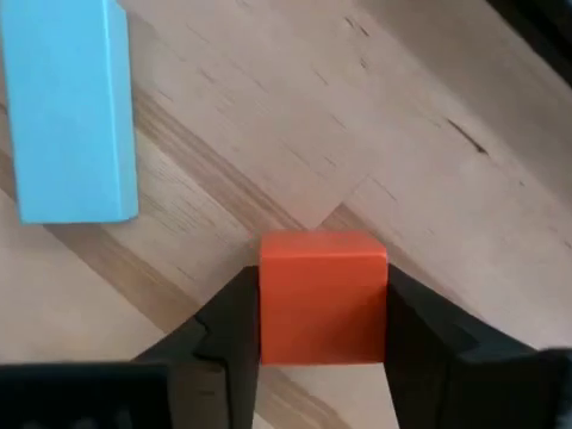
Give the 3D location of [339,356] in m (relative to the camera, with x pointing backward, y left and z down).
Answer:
(-0.094, -0.013, 0.035)

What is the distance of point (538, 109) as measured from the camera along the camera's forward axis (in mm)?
115

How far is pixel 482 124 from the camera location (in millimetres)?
116

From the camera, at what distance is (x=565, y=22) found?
0.338 ft

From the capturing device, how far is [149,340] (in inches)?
4.94

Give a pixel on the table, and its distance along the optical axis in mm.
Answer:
(462, 203), 119 mm

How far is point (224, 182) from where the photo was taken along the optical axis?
4.66 inches

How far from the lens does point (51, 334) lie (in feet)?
0.411

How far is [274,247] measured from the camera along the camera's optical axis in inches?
3.92

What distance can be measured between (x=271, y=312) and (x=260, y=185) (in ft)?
0.137

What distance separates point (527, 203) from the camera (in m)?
0.119

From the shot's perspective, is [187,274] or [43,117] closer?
[43,117]

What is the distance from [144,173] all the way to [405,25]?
89 millimetres

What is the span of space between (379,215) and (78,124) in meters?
0.089

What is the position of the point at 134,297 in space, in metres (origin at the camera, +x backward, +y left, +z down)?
(-0.124, 0.049, 0.027)

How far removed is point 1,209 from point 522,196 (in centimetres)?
16.2

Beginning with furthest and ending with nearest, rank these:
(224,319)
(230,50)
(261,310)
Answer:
(230,50) > (261,310) > (224,319)

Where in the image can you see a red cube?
(322, 296)

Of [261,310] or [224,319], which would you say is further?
[261,310]
